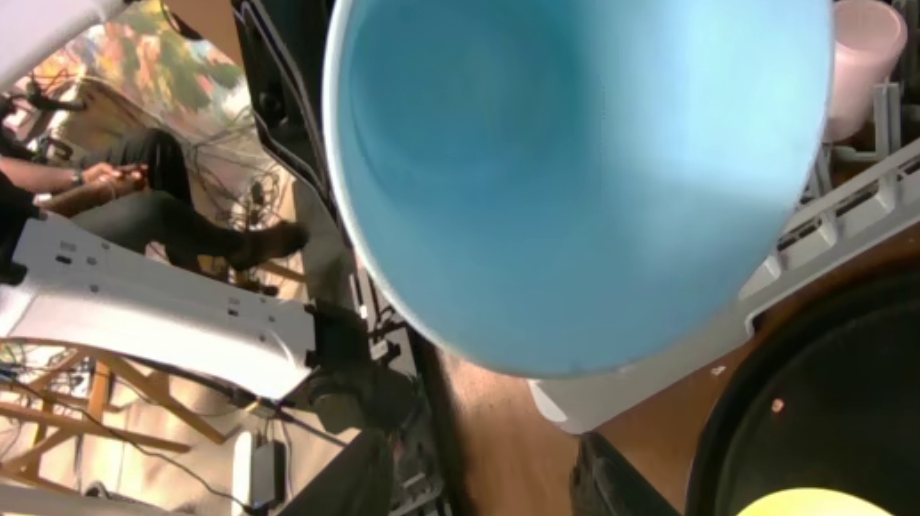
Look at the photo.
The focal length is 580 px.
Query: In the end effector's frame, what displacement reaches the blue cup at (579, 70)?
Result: Travel 0.022 m right, 0.054 m up and 0.059 m forward.
